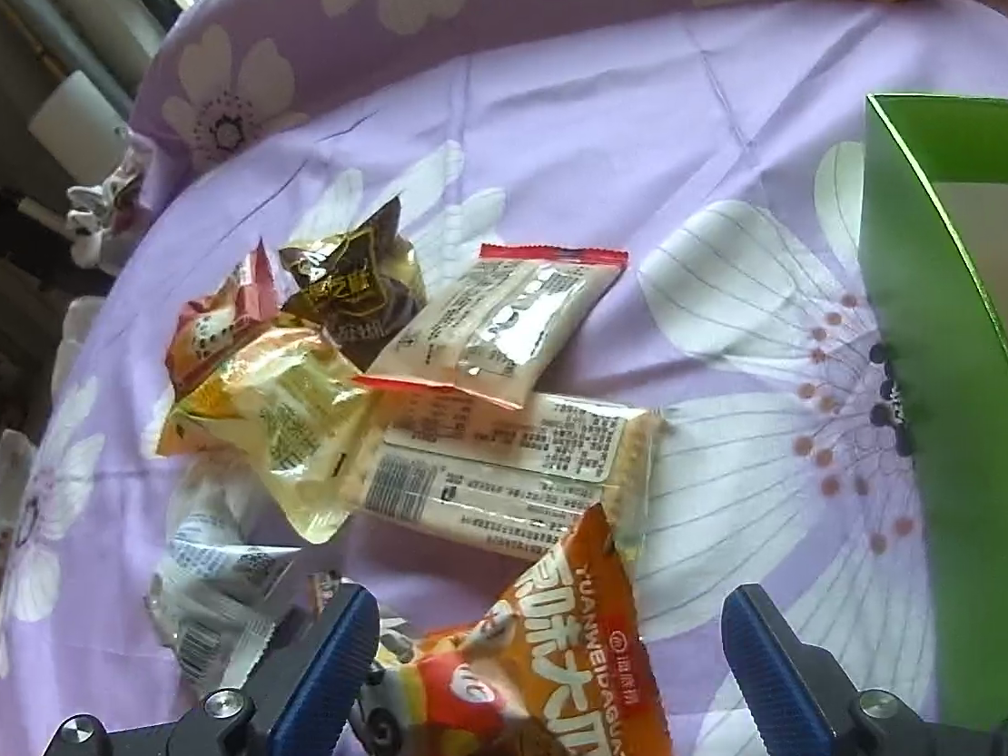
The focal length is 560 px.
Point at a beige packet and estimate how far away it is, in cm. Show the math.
Location: (456, 466)
Endpoints: (485, 549), (506, 409)
Size in pixels = sqrt((506 - 485)^2 + (549 - 409)^2) = 142 px
Real size ≈ 4.5 cm
Distance = focal length * real size / size in pixels = 560 * 4.5 / 142 = 17.7 cm
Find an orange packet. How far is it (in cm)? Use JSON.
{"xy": [542, 692], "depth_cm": 11.0}
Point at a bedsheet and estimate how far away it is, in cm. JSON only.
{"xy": [668, 127], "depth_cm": 24.9}
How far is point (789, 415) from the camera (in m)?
0.162
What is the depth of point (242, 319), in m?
0.217
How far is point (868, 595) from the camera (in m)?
0.129
